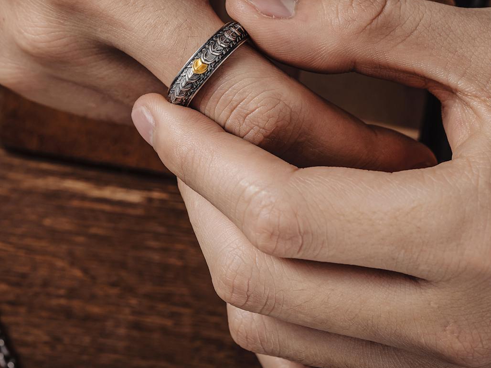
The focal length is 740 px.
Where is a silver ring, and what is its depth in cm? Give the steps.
Position in the image: (206, 62)
Edges: (171, 102), (240, 25)
Apparent size = √((240 - 171)² + (102 - 25)²) = 103 px
True size ≈ 2.1 cm
Distance from the camera = focal length × true size / apparent size = 740 × 2.1 / 103 = 15.1 cm
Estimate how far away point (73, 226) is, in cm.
21.3
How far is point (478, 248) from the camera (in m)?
0.138
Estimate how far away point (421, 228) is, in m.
0.137
